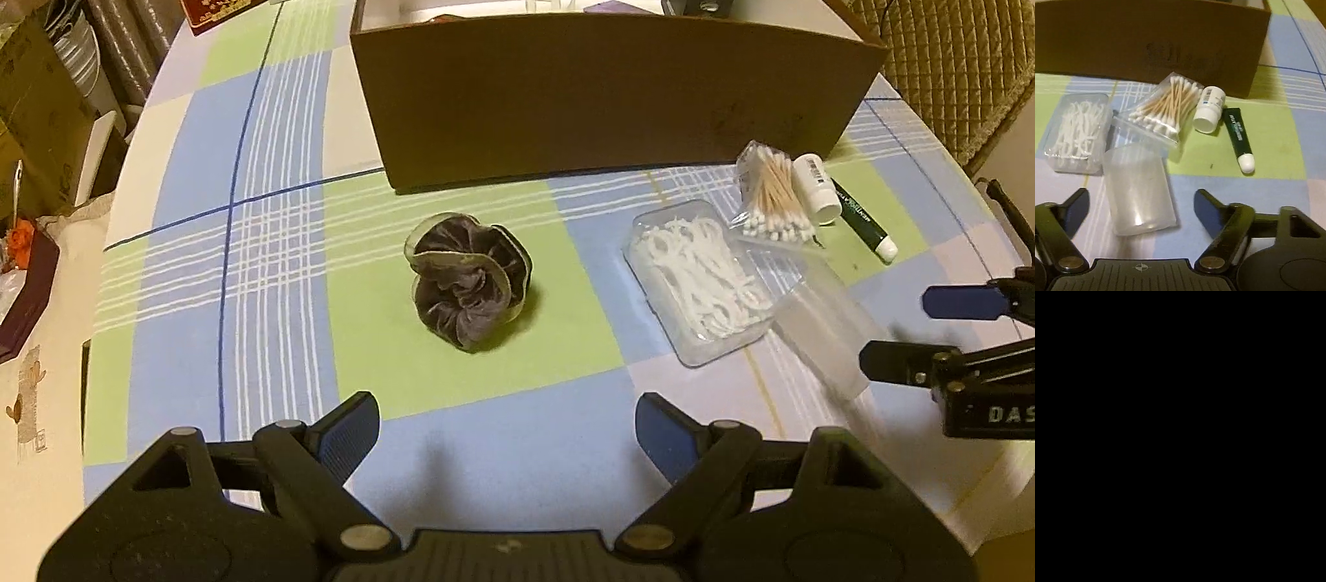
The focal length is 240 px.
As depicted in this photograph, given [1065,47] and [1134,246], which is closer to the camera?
[1134,246]

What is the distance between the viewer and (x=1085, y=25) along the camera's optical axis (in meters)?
0.22

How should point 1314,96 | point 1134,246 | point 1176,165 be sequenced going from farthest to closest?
point 1314,96
point 1176,165
point 1134,246

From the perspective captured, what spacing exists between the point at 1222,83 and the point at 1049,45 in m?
0.22

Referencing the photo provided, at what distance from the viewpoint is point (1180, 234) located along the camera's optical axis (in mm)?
193

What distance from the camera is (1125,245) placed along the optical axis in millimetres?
185

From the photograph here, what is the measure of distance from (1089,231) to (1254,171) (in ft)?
0.54

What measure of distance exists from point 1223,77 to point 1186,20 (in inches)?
3.14

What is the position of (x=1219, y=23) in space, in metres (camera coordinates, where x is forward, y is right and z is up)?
(0.201, 0.039, 0.111)

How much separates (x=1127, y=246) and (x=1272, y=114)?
21.1 cm

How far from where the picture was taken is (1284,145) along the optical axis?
9.68 inches

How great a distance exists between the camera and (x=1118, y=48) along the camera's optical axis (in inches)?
9.65

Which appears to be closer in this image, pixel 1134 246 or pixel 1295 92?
pixel 1134 246

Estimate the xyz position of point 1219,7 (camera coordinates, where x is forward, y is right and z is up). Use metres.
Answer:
(0.186, 0.039, 0.120)

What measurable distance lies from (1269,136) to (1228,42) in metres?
0.11

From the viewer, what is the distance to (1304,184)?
0.724 feet

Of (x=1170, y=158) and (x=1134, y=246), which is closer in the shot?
(x=1134, y=246)

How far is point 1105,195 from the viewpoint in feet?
0.69

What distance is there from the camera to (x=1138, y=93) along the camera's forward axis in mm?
280

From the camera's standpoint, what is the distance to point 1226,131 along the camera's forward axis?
25.3cm

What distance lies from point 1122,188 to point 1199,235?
79mm

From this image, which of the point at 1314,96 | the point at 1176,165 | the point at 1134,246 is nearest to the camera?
the point at 1134,246

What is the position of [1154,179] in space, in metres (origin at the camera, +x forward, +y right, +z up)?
(0.210, -0.023, -0.030)
